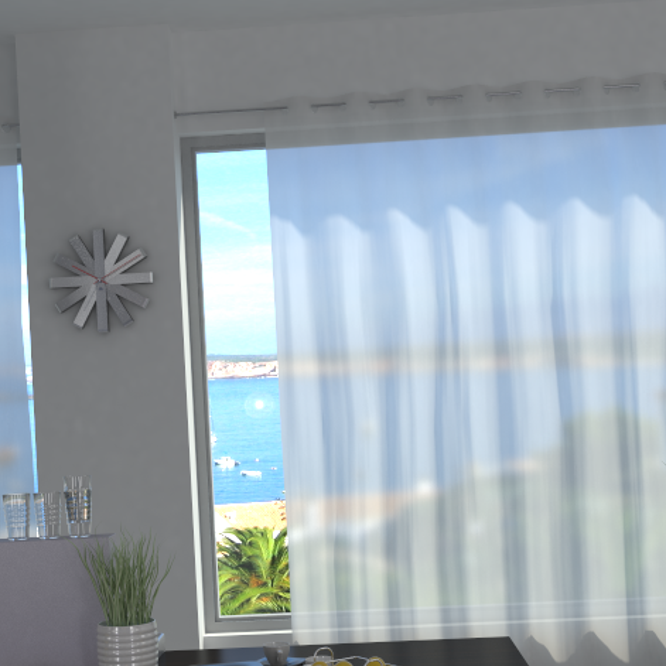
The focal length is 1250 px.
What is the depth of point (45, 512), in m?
3.220
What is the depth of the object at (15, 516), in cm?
325.9
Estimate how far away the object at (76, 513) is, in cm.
325.1
